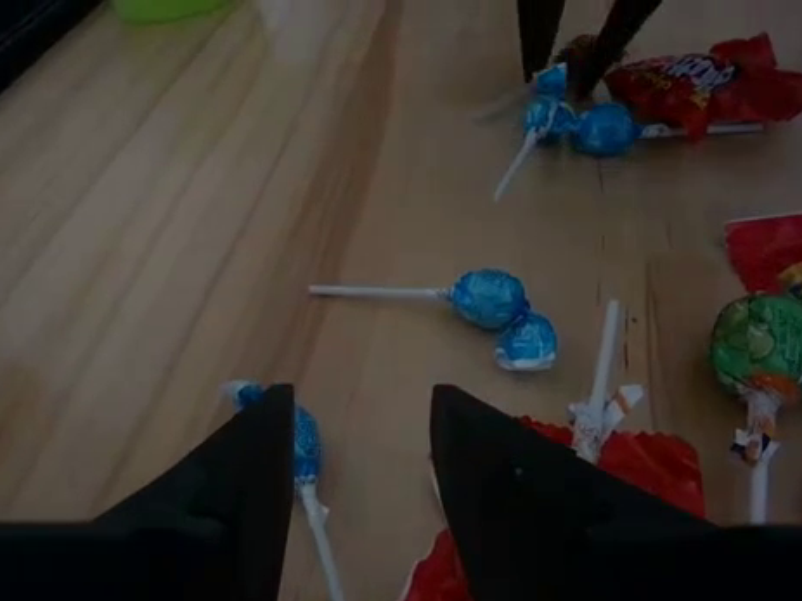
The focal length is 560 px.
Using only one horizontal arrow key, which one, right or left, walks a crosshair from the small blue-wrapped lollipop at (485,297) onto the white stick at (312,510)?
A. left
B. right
A.
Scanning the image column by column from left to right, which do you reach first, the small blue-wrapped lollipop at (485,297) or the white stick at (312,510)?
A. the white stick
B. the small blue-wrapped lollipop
A.
